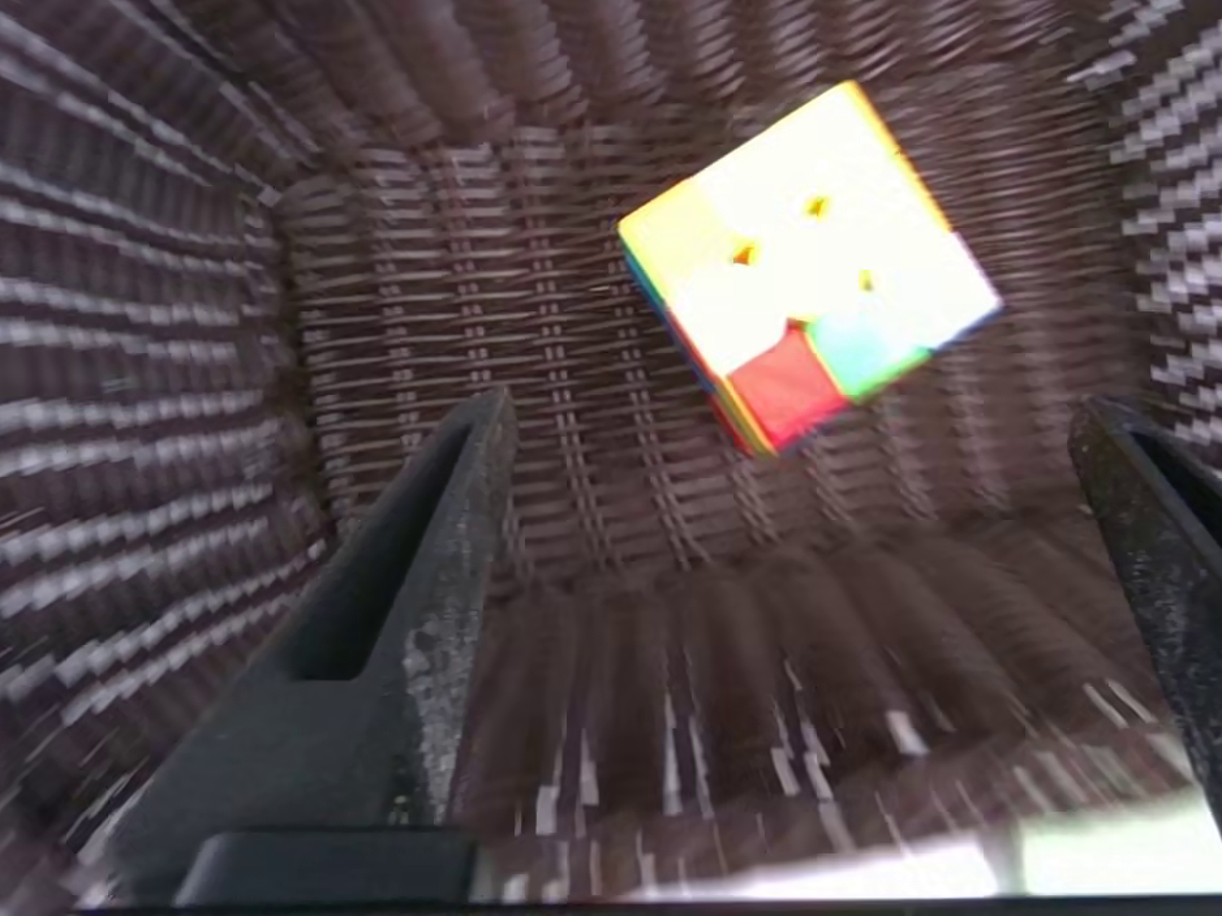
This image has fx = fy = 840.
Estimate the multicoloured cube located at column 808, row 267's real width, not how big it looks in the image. 0.063 meters
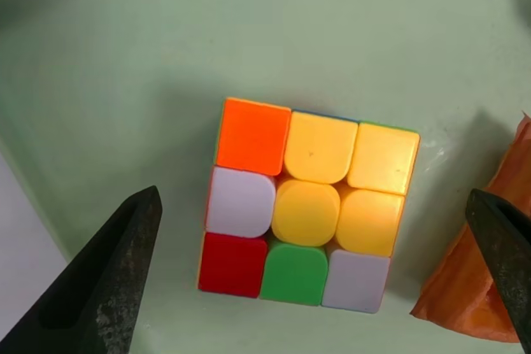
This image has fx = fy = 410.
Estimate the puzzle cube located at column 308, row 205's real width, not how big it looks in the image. 0.055 meters
